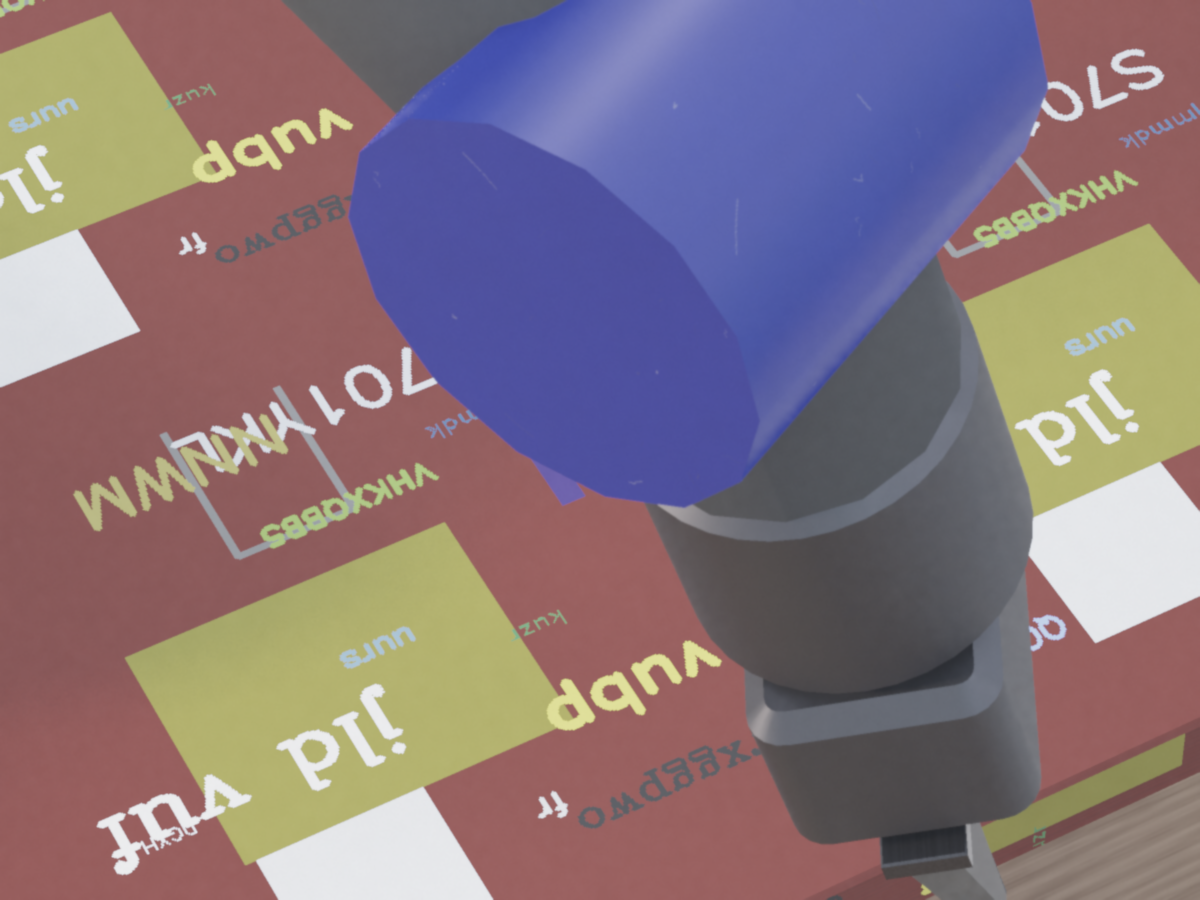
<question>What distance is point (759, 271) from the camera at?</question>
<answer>~77.7 cm</answer>
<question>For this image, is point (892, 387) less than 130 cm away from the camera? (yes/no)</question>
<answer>Yes</answer>
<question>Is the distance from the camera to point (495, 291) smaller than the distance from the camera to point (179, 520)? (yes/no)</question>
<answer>Yes</answer>
